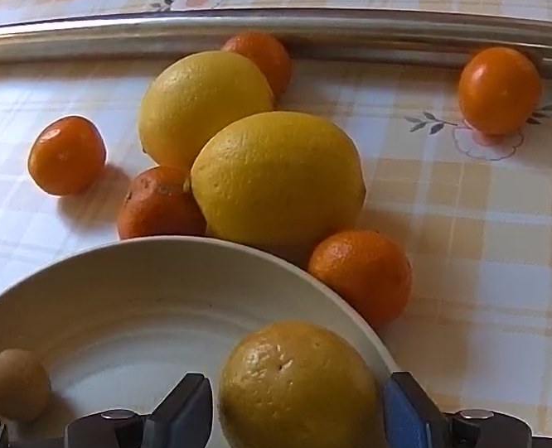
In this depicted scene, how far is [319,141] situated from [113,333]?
0.347 feet

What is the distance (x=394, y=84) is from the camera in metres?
0.30

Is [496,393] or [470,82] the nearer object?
[496,393]

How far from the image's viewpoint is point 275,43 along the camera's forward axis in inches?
11.59

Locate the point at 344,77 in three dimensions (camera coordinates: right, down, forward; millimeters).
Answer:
(34, -74, 306)

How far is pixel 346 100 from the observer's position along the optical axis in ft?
0.97

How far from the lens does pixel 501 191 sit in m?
0.24

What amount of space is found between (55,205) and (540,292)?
22.8 cm

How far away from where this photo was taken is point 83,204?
0.29 m

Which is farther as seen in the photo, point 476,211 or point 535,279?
point 476,211

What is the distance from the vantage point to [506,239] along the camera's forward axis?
8.89 inches

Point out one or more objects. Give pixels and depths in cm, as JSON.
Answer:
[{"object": "plate", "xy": [128, 301], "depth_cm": 23.1}]

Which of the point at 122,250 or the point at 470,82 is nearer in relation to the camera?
the point at 122,250

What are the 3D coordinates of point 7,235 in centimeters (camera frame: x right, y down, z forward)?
(-13.6, 0.5, 29.4)

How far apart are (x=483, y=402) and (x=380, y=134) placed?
133 mm

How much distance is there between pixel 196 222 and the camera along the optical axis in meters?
0.23

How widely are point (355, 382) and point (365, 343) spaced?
4.2 cm

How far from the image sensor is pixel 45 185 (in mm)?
285
